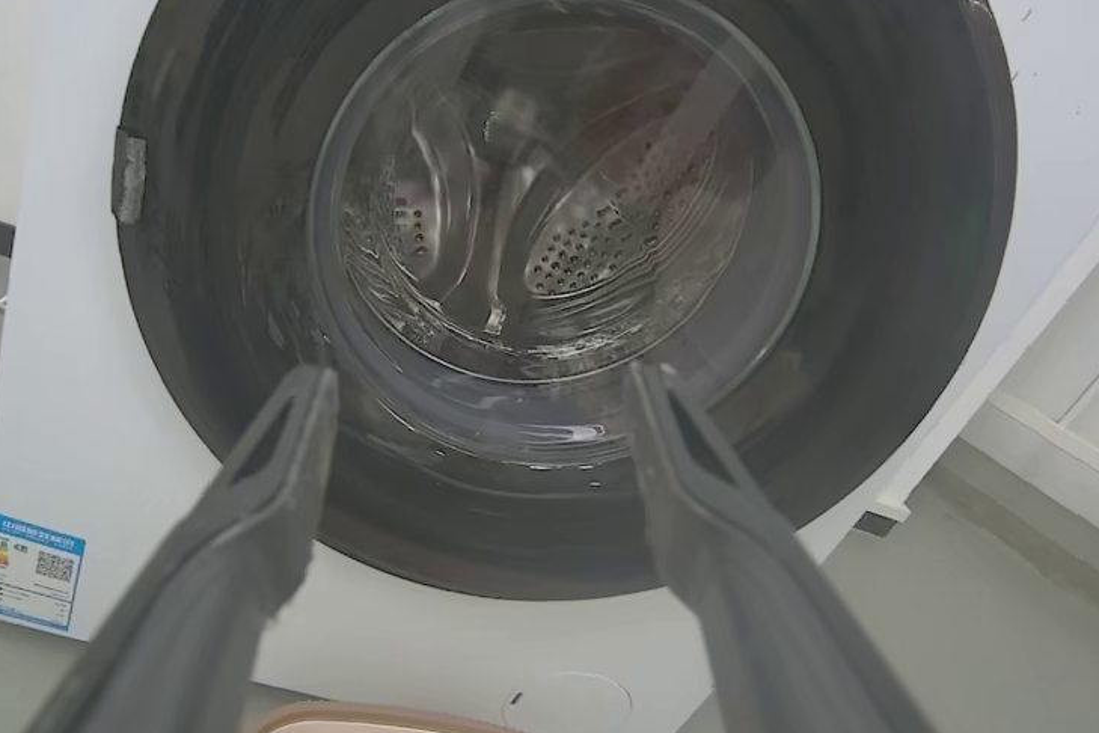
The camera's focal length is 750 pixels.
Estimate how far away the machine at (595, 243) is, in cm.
44.7
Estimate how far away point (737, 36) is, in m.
0.383
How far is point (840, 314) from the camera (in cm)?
43.9
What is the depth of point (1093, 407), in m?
1.492
